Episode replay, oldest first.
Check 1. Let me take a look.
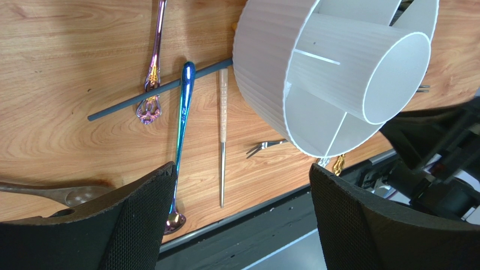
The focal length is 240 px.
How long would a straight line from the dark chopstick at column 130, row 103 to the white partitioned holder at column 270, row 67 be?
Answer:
That's roughly 0.112 m.
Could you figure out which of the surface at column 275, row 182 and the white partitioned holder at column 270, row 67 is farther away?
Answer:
The more distant is the surface at column 275, row 182.
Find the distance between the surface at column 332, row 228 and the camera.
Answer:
Roughly 0.109 m from the viewpoint.
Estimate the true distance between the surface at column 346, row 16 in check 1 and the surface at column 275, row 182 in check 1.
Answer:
About 0.231 m, straight-line.
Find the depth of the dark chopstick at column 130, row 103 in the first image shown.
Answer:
Depth: 0.188 m.
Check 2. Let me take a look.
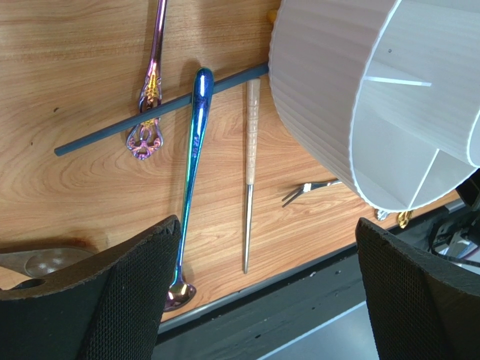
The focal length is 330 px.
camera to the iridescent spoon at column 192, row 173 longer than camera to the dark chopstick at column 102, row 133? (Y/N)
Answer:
Y
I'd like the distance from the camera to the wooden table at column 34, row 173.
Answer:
Estimated at 0.184 m.
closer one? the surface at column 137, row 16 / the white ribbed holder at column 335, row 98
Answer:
I'd say the white ribbed holder at column 335, row 98.
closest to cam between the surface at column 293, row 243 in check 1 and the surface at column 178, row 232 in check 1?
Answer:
Pretty sure it's the surface at column 178, row 232 in check 1.
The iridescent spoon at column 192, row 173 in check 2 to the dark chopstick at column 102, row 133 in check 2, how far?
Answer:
I get 0.058 m.
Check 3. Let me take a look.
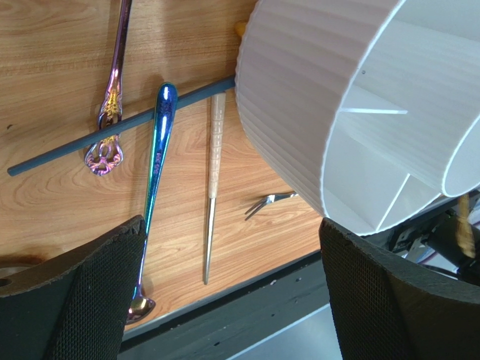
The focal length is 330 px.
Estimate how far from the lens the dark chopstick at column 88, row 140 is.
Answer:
Its depth is about 0.162 m.
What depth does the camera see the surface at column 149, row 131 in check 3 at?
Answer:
Somewhere near 0.189 m.
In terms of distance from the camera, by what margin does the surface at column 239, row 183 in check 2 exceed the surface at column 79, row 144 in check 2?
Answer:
The surface at column 239, row 183 in check 2 sits 0.075 m further back.
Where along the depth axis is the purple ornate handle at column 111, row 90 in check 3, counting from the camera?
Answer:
0.158 m or so.
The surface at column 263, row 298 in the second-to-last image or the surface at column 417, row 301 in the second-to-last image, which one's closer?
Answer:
The surface at column 417, row 301 in the second-to-last image, it seems.
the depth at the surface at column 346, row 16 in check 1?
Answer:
Estimated at 0.194 m.
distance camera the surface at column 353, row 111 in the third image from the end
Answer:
That's 0.170 m.
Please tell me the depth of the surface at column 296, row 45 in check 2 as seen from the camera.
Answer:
About 0.157 m.
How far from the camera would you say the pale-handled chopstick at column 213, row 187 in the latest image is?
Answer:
Maybe 0.233 m.
